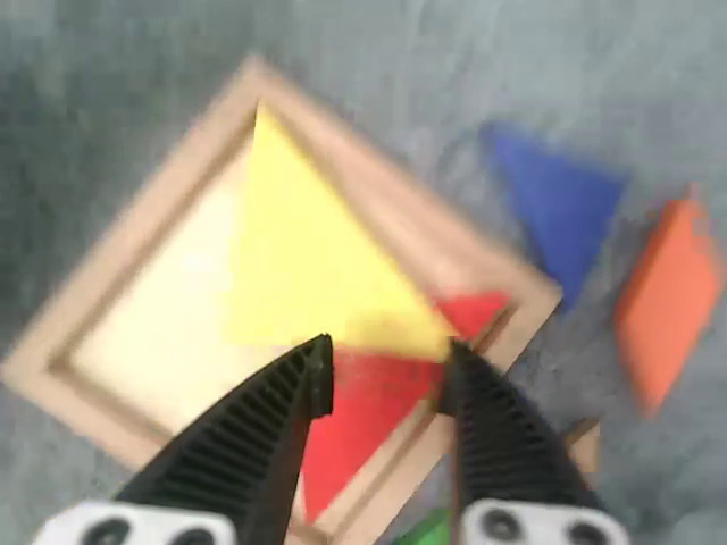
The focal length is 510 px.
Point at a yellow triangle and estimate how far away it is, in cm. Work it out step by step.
Position in the image: (311, 273)
Endpoints: (232, 332), (359, 225)
Apparent span = sqrt((359 - 232)^2 + (332 - 225)^2) = 166 px
Real span ≈ 5.1 cm
Distance = focal length * real span / apparent span = 510 * 5.1 / 166 = 15.7 cm
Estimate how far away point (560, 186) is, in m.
0.162
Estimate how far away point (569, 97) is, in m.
0.169
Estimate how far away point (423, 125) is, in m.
0.165
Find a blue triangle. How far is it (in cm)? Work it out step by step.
Position in the image: (563, 199)
Endpoints: (521, 219), (609, 174)
Apparent span = sqrt((609 - 521)^2 + (219 - 174)^2) = 99 px
Real span ≈ 3.0 cm
Distance = focal length * real span / apparent span = 510 * 3.0 / 99 = 15.5 cm
